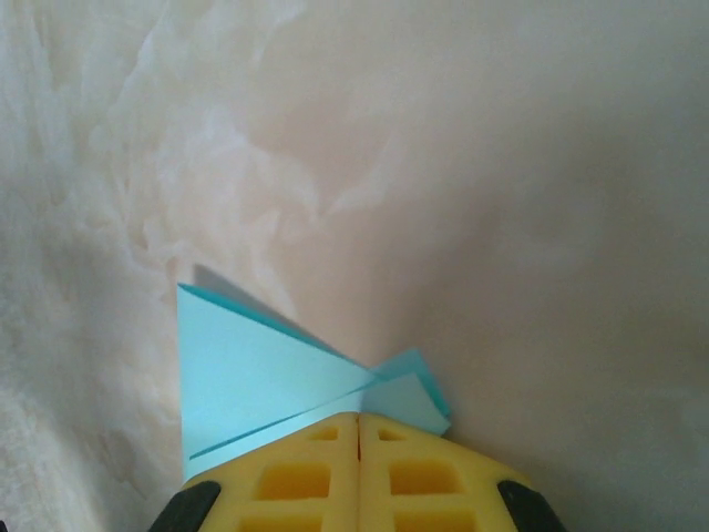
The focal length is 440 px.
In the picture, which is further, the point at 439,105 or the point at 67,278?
the point at 67,278

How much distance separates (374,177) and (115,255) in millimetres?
122

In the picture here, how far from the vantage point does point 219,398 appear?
0.13 m

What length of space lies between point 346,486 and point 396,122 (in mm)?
60

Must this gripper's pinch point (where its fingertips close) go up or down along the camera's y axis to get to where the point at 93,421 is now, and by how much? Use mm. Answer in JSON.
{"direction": "down", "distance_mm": 37}

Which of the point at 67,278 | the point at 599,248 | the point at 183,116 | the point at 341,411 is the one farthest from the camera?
the point at 67,278

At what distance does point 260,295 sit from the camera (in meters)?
0.11

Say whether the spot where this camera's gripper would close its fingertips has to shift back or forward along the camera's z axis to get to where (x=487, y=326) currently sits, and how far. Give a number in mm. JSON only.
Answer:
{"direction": "back", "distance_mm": 20}

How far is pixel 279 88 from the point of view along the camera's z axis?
94 millimetres

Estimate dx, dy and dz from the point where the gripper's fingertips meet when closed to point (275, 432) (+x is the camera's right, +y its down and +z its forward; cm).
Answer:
(-2.1, 0.7, 2.0)

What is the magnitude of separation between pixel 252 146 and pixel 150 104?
49mm

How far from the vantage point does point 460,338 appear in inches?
3.02

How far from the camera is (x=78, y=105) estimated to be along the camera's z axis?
16.0cm

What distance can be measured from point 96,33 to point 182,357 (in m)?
0.11

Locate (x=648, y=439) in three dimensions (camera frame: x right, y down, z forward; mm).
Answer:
(41, 24, 61)

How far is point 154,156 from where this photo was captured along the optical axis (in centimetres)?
13.2

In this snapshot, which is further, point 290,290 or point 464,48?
point 290,290

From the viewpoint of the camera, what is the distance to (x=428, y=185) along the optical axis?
2.99 inches

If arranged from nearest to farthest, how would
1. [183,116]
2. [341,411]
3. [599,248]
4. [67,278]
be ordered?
[599,248] → [341,411] → [183,116] → [67,278]

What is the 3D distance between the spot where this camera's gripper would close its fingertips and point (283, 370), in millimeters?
26

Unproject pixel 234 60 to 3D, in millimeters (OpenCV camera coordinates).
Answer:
(-28, -50, 102)

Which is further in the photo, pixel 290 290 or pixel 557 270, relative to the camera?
pixel 290 290

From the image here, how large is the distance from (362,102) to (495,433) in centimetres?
6.4

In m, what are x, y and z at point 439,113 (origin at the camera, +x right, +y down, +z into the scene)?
(0.014, -0.026, 0.072)

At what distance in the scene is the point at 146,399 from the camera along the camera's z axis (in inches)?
6.45

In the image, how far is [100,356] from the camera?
7.36 inches
